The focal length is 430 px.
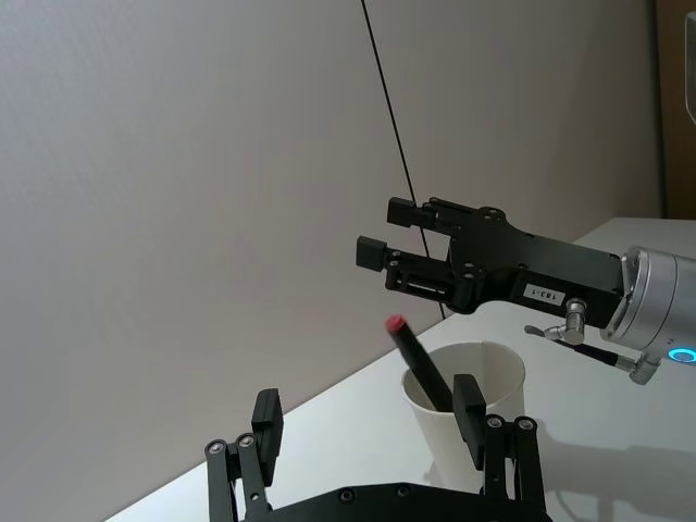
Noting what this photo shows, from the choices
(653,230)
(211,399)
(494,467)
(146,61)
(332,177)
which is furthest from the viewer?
(653,230)

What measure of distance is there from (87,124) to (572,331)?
0.42 meters

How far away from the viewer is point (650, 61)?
2.428 feet

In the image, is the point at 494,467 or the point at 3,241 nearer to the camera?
the point at 494,467

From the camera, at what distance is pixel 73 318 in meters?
0.39

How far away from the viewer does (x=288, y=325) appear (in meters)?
0.51

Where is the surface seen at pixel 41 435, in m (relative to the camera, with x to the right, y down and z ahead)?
(-0.282, 0.166, 0.389)

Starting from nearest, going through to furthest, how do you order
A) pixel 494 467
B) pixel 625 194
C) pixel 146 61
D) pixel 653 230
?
pixel 494 467 → pixel 146 61 → pixel 653 230 → pixel 625 194

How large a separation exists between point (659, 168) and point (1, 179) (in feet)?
3.28

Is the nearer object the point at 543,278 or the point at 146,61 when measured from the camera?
the point at 543,278

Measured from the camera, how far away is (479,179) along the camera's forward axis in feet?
2.05

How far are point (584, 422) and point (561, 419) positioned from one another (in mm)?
19

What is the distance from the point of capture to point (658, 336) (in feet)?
0.73

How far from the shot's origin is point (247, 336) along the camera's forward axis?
1.582 feet

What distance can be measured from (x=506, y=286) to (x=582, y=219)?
1.954ft

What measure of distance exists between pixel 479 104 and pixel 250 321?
0.43 meters

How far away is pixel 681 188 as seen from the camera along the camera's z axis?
0.79 m

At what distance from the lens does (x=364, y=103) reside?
1.718ft

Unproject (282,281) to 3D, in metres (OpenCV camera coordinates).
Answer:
(-0.077, 0.031, 0.496)

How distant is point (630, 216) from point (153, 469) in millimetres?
874

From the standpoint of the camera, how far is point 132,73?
15.64 inches

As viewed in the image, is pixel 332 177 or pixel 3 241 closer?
pixel 3 241

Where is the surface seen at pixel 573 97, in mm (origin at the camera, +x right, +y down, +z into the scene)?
(359, -252, 679)
